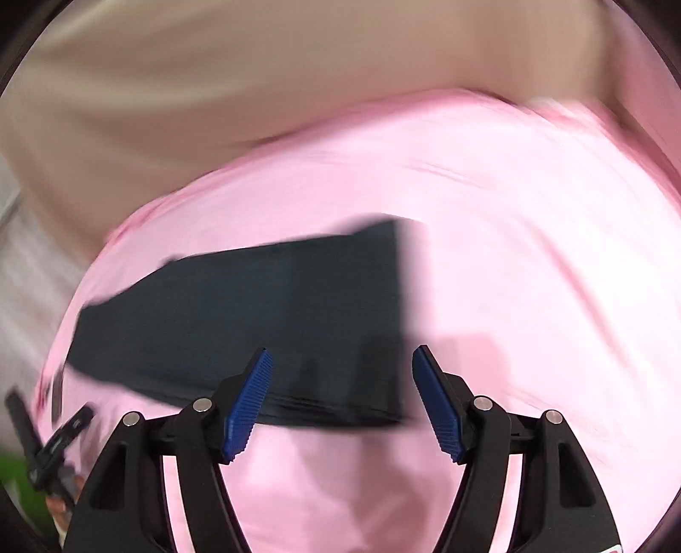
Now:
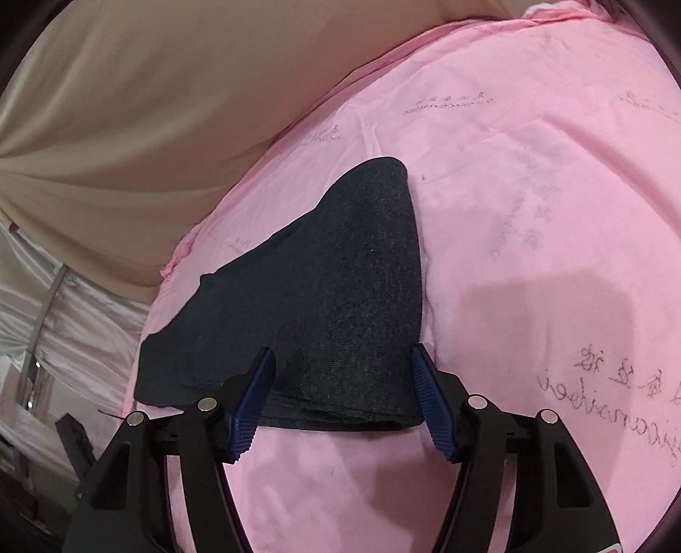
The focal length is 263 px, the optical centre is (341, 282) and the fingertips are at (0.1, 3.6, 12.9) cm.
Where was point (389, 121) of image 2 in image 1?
[394, 169]
